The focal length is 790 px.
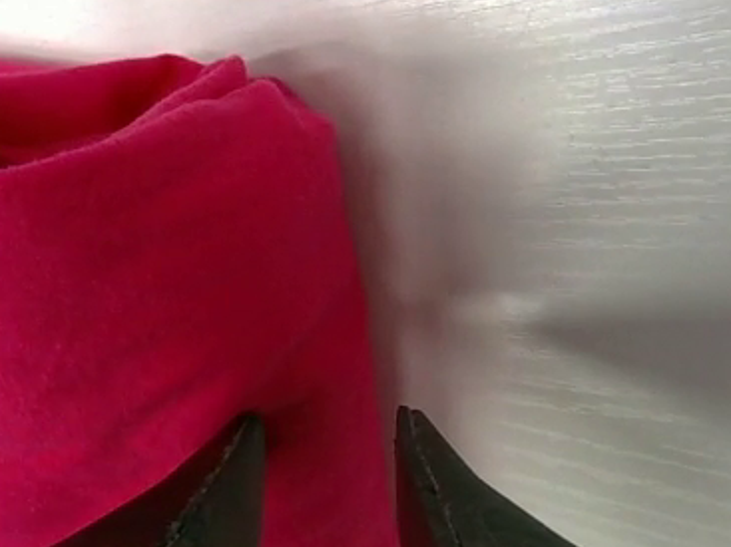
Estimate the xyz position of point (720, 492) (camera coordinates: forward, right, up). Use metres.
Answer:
(0.147, 0.067, -0.042)

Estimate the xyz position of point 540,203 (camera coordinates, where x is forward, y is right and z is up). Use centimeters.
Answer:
(14.7, 3.2, 1.3)

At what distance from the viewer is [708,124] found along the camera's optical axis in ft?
0.405

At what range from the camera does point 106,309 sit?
0.445 ft

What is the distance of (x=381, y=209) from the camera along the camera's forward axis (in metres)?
0.171

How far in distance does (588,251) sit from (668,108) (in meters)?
0.030

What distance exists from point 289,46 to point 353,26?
0.059 feet

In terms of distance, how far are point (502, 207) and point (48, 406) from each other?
9.2 centimetres

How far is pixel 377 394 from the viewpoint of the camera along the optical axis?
0.642 feet

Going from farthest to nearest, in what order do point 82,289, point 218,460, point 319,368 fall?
1. point 319,368
2. point 82,289
3. point 218,460

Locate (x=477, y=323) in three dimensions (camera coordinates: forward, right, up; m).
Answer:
(0.167, 0.024, -0.011)

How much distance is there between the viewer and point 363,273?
18.2 centimetres

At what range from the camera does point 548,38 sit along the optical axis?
0.133 meters

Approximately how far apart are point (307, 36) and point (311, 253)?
4.6 cm

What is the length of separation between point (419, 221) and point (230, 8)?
2.45 inches

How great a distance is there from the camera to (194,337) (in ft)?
0.463

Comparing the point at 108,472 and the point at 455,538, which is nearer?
the point at 455,538

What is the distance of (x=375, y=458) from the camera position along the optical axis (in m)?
0.174

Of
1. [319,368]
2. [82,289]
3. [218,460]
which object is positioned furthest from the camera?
[319,368]

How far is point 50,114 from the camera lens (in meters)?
0.175

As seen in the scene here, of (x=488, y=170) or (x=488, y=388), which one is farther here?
(x=488, y=388)

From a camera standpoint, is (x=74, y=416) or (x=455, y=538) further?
(x=74, y=416)

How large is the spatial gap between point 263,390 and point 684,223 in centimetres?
8.0
